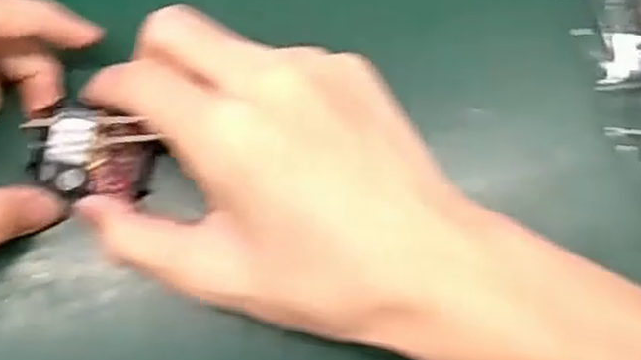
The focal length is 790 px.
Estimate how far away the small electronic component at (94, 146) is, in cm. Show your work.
Opposite edges: (27, 149), (163, 149)
True span ≈ 5.4 cm
Span in pixels = 163 - 27 = 136 px
Depth = focal length · true span / span in pixels = 790 · 5.4 / 136 = 31.4 cm
